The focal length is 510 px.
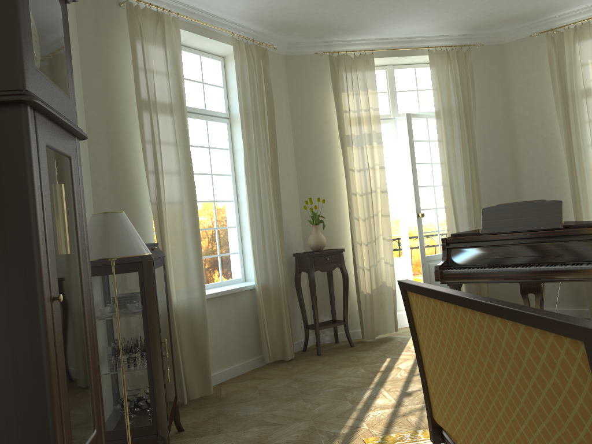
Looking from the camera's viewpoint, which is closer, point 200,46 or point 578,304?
point 200,46

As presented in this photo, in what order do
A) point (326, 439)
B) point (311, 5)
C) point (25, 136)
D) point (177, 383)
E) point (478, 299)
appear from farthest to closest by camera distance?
1. point (311, 5)
2. point (177, 383)
3. point (326, 439)
4. point (478, 299)
5. point (25, 136)

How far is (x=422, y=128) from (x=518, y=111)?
121 centimetres

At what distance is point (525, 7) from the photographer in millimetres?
5726

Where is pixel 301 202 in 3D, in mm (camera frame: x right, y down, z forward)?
(66, -240, 6159)

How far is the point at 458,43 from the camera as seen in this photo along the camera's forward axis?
21.2 feet

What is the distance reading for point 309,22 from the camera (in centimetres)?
554

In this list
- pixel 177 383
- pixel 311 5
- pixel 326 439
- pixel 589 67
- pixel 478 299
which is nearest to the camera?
pixel 478 299

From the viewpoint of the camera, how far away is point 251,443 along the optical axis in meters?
3.39

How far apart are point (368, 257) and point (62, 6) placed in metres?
4.62

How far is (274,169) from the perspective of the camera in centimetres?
558

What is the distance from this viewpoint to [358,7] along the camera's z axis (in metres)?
5.28

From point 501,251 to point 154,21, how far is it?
3.75 m

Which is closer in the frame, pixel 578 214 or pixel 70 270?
pixel 70 270

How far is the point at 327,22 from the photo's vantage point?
5585mm

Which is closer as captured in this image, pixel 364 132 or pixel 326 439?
pixel 326 439

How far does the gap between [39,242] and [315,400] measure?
3.13 m

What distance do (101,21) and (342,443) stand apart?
12.2ft

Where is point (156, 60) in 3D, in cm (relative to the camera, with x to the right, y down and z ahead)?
(-121, -140, 446)

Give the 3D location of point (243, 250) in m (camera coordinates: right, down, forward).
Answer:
(-0.59, 0.31, 5.74)

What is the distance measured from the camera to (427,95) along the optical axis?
674cm

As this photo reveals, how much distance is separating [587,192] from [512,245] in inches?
75.5

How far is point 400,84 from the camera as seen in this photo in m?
6.70
